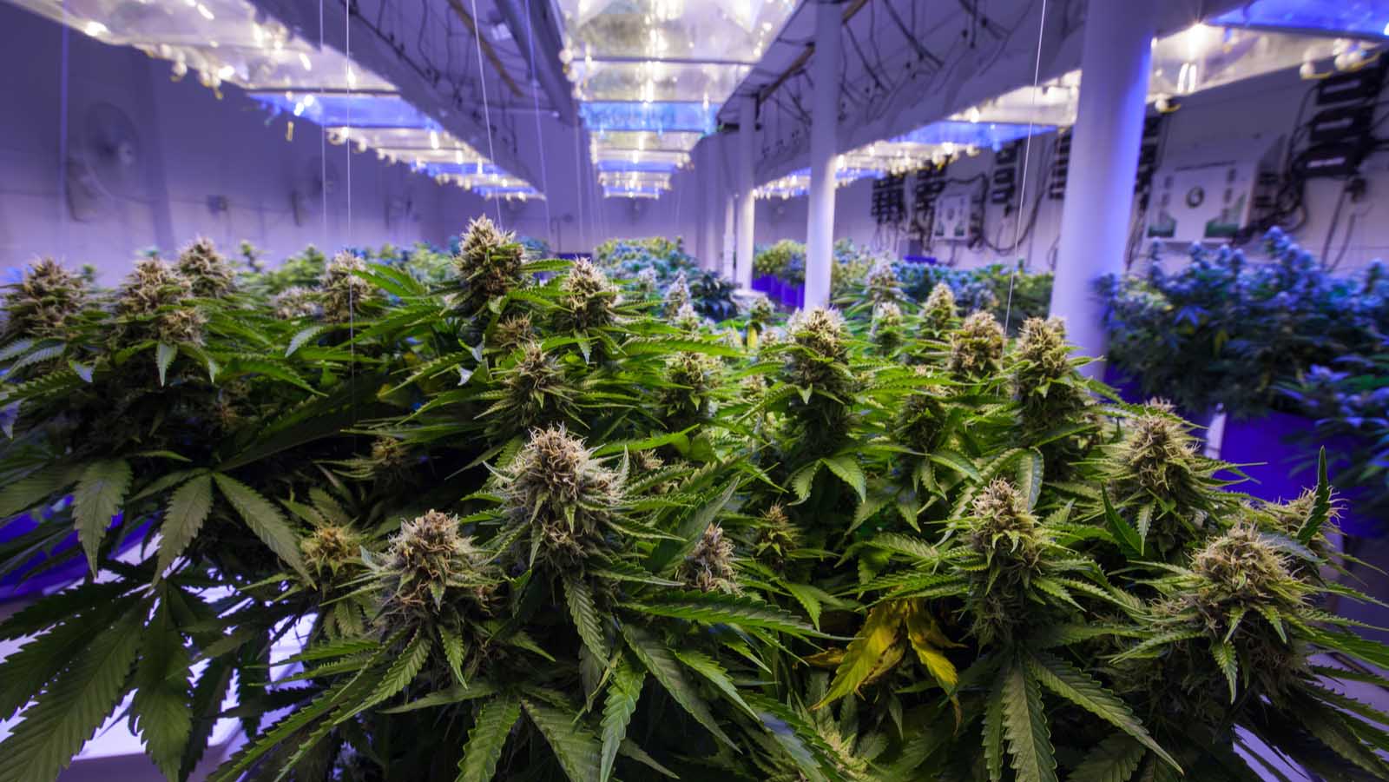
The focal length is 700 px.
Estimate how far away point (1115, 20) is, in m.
1.696
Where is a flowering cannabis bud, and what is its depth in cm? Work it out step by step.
Pixel: (562, 495)
Endpoints: (535, 430), (583, 558)
Span in pixels = sqrt((583 - 535)**2 + (558 - 430)**2) = 137 px
Real span ~ 10.9 cm
Distance from the camera = focal length * real span / span in pixels = 700 * 10.9 / 137 = 55.7 cm
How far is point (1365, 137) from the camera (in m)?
2.316
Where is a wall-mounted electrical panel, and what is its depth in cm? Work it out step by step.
Pixel: (1212, 189)
Endpoints: (1143, 230), (1282, 148)
Span in pixels = sqrt((1282 - 1143)**2 + (230 - 148)**2) = 161 px
Real span ~ 68.3 cm
Distance from the camera = focal length * real span / span in pixels = 700 * 68.3 / 161 = 297.0 cm
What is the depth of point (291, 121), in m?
1.809
